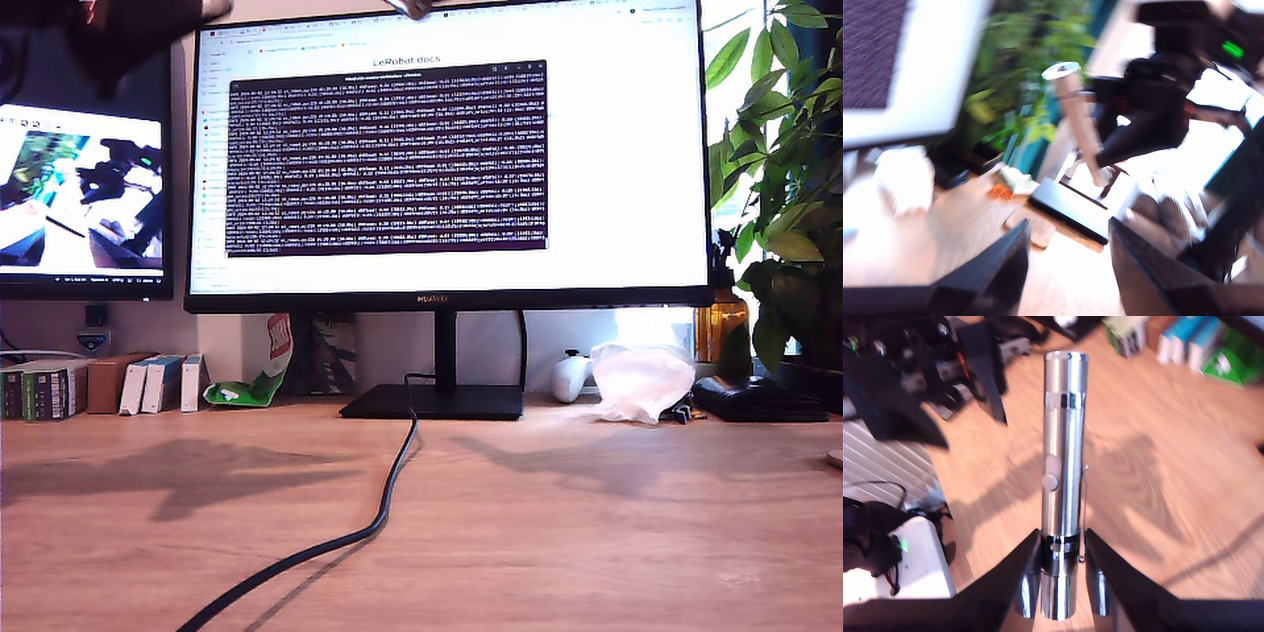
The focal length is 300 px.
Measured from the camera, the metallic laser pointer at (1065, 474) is 10.9 cm away.
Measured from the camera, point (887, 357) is 21.2 cm away.
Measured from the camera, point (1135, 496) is 43.5 cm away.
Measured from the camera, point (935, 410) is 66.2 cm away.
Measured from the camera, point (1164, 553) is 38.6 cm away.
